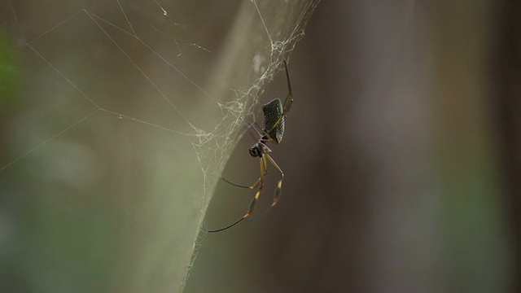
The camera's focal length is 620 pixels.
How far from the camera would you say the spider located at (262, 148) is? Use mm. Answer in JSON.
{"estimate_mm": 340}
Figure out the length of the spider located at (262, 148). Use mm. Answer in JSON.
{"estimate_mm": 92}
